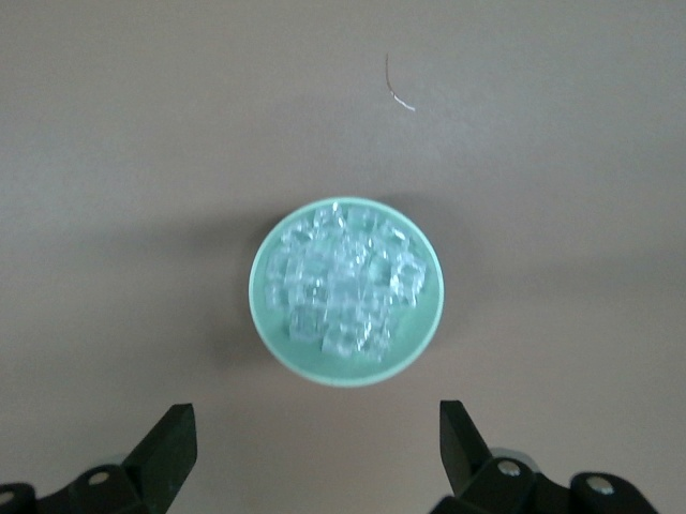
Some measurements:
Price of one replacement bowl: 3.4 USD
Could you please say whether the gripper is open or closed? The gripper is open, with its two fingers spread apart.
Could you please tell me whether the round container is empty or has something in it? It has something in it
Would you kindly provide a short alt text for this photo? Clear cubes in a pale green bowl below a gripper
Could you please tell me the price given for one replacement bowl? 3.4 USD
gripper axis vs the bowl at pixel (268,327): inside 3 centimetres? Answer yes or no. no
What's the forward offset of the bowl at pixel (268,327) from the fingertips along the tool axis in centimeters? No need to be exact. 14
